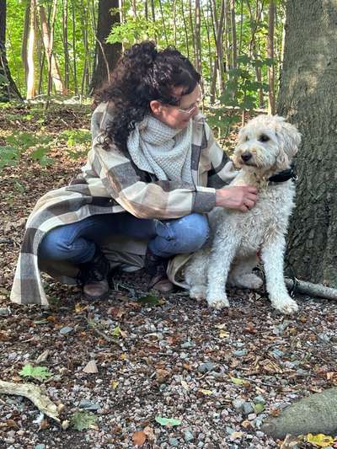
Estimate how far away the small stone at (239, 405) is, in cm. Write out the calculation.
Edge pixels: (232, 402), (245, 402)
True span ~ 6.6 cm
Span in the image = 245 - 232 = 13 px
Focal length ~ 510 px
Distance from the camera = focal length * true span / span in the image = 510 * 6.6 / 13 = 258.9 cm
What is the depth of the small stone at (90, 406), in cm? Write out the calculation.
Edge pixels: (79, 403), (100, 407)
True span ~ 10.7 cm
Span in the image = sqrt((100 - 79)**2 + (407 - 403)**2) = 21 px
Distance from the camera = focal length * true span / span in the image = 510 * 10.7 / 21 = 259.9 cm
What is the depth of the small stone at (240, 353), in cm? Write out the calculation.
Edge pixels: (232, 353), (247, 352)
True span ~ 8.8 cm
Span in the image = sqrt((247 - 232)**2 + (353 - 352)**2) = 15 px
Distance from the camera = focal length * true span / span in the image = 510 * 8.8 / 15 = 299.2 cm
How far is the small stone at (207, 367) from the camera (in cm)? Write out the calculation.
Edge pixels: (198, 370), (215, 364)
True span ~ 10.4 cm
Span in the image = sqrt((215 - 198)**2 + (370 - 364)**2) = 18 px
Distance from the camera = focal length * true span / span in the image = 510 * 10.4 / 18 = 294.7 cm
